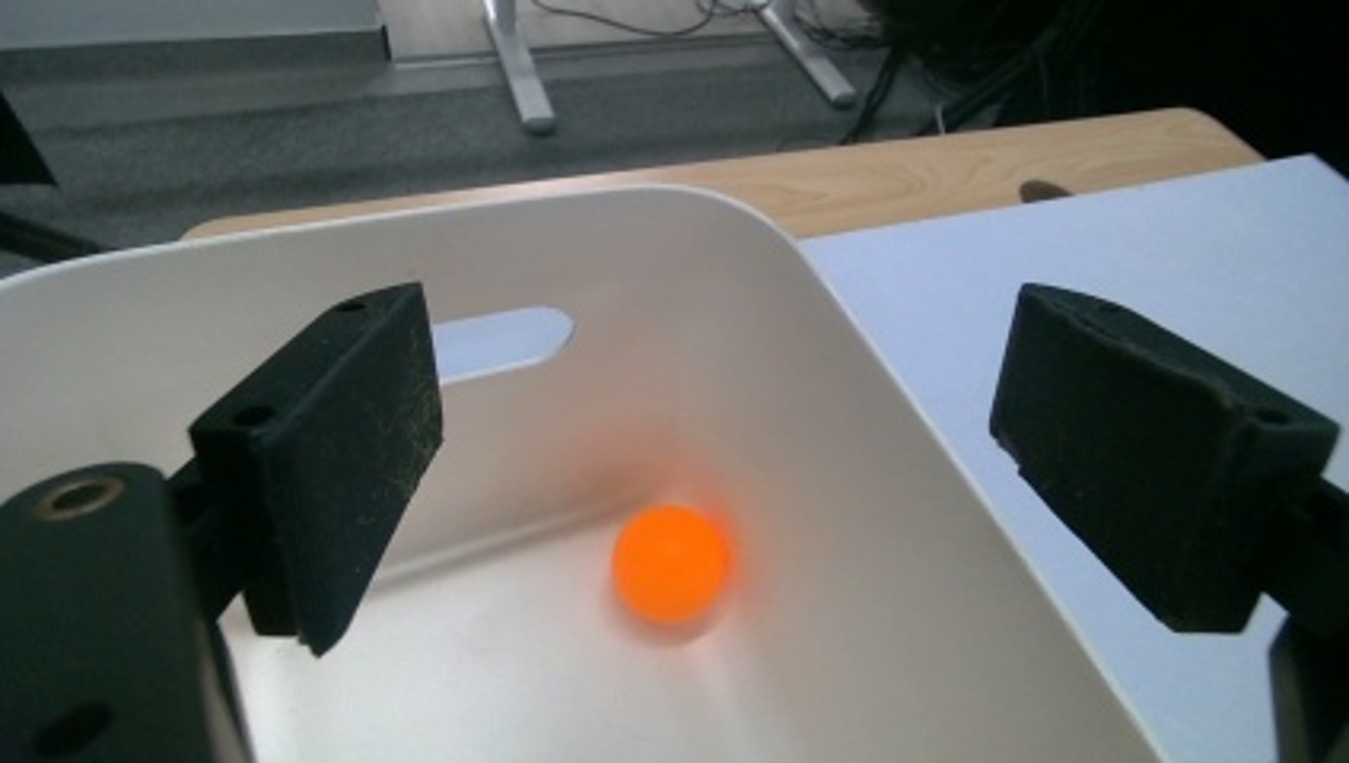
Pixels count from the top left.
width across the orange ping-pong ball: 4.0 cm
